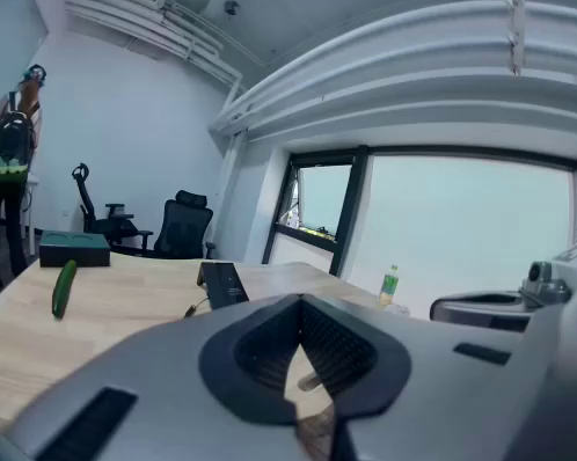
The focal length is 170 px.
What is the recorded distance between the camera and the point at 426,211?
973 mm

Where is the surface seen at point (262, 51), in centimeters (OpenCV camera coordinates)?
(-40.4, -249.4, 171.5)

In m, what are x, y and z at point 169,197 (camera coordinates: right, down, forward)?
(-1.577, -0.405, 2.051)

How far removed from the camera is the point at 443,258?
88.4cm

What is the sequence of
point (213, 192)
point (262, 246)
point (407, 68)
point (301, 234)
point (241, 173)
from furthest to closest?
point (213, 192) → point (241, 173) → point (262, 246) → point (301, 234) → point (407, 68)

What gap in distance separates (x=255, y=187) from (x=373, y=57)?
1582 millimetres

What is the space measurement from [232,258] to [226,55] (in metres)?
2.772

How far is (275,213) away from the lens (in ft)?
6.396

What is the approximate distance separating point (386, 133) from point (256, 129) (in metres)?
1.554

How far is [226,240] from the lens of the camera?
2.210 meters

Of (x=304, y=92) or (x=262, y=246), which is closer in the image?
(x=304, y=92)

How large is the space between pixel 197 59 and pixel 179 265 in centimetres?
251.8

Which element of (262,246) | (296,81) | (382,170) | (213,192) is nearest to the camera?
(296,81)

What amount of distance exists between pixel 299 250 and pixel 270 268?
77.5 cm

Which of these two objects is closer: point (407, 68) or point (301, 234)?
point (407, 68)

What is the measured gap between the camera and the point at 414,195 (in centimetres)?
103.8

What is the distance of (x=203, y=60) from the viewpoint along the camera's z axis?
4.956 feet

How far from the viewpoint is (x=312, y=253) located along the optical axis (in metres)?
1.605

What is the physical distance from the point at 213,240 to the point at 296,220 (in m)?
1.090

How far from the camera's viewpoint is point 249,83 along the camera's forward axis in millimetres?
2016

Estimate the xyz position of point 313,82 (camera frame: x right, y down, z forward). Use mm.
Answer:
(164, -1012, 947)

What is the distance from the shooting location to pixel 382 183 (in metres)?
1.207
